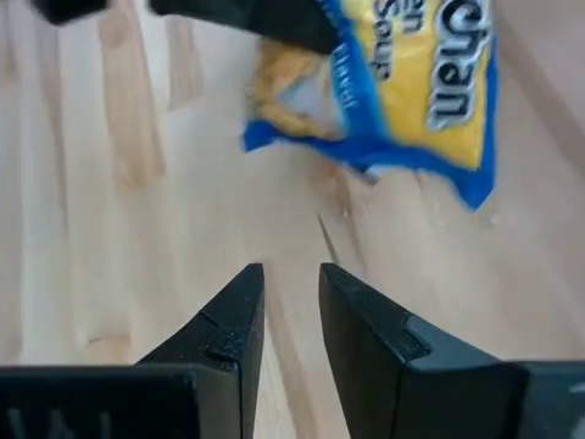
quick check: pixel 434,235 or pixel 117,71 closer to cam?
[A] pixel 117,71
[B] pixel 434,235
-> B
distance camera pixel 355,260
[A] 8.2 in
[B] 0.9 in
[C] 4.0 in
[D] 1.9 in
-> A
Measure pixel 50,388 to pixel 494,20, straight line.
[A] 10.5 in
[B] 6.4 in
-> A
